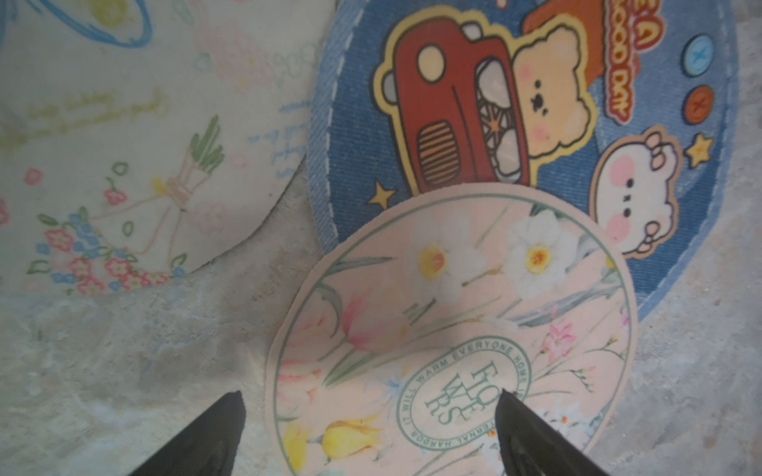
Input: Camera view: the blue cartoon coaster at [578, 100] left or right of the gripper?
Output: right
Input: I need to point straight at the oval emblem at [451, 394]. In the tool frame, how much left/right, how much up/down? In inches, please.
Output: 1.4 inches to the right, 1.1 inches down
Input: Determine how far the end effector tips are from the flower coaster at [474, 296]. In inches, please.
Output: 2.2 inches
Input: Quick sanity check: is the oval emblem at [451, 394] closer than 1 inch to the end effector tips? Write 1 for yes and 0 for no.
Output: 0
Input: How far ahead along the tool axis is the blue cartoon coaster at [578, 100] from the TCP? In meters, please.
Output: 0.052 meters
